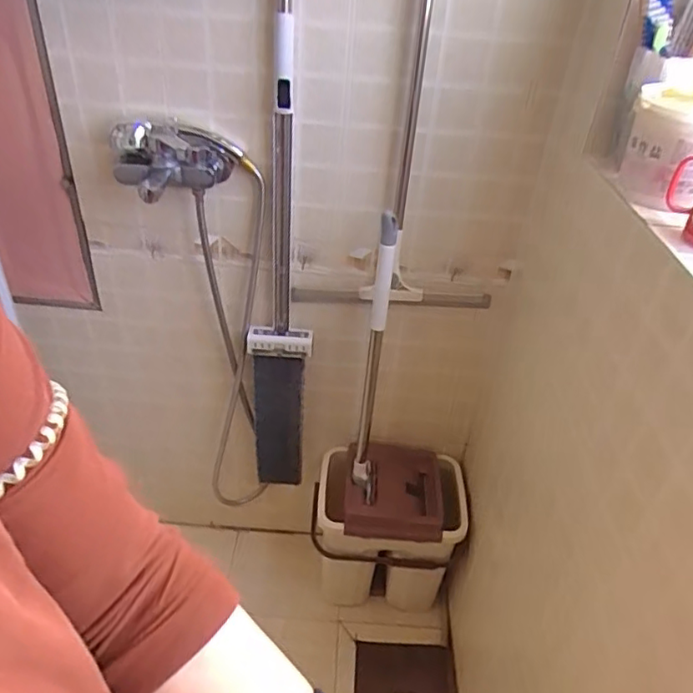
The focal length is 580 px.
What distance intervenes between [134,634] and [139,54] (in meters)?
0.990

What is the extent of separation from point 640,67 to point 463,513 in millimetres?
920

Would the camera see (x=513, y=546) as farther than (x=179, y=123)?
Yes

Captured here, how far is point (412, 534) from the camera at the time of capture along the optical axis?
123.3cm

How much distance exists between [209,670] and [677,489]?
487mm

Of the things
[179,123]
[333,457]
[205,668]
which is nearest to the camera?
[205,668]

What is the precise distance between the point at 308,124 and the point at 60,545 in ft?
3.048

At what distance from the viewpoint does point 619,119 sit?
0.816 metres

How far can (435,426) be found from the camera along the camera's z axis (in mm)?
1341

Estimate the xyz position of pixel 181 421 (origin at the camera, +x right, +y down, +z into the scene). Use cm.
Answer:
(-39.0, 17.7, 138.2)

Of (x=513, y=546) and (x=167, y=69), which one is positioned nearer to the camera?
(x=167, y=69)

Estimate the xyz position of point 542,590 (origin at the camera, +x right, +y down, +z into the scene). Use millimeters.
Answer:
(354, 442, 1056)

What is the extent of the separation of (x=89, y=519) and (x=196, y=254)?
0.892 meters

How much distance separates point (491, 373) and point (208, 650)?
3.052ft

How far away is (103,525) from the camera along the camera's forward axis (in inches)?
12.76

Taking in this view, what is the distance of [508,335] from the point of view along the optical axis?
1.135 meters

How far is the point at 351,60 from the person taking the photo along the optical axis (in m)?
1.003

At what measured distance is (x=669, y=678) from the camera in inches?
21.88

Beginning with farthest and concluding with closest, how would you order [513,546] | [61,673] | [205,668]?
[513,546] > [205,668] > [61,673]

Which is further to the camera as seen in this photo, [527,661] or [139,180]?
[527,661]

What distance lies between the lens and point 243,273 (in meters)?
1.173

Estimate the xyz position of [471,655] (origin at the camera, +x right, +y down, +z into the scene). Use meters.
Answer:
(0.260, 0.644, 1.216)

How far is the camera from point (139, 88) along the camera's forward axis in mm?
1039
